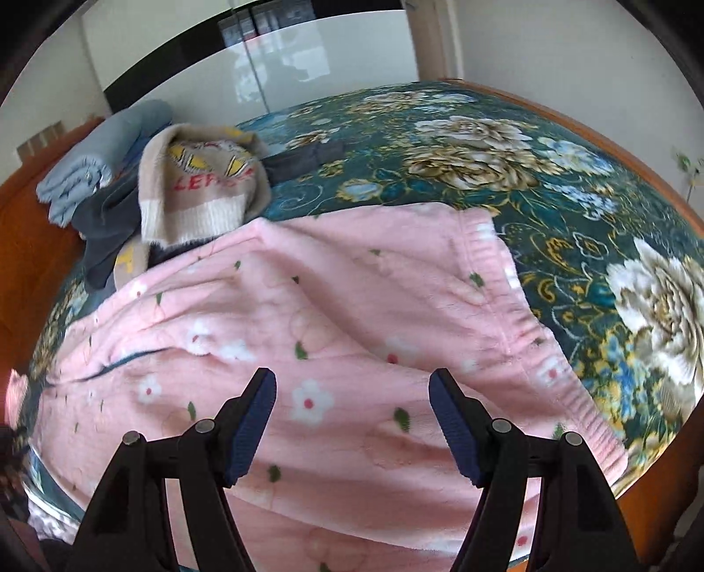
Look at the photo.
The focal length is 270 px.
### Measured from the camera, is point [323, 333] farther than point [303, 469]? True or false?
True.

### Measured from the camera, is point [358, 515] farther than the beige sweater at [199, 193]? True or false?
False.

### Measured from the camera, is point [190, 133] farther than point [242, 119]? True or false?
False.

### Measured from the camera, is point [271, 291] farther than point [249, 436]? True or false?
True.

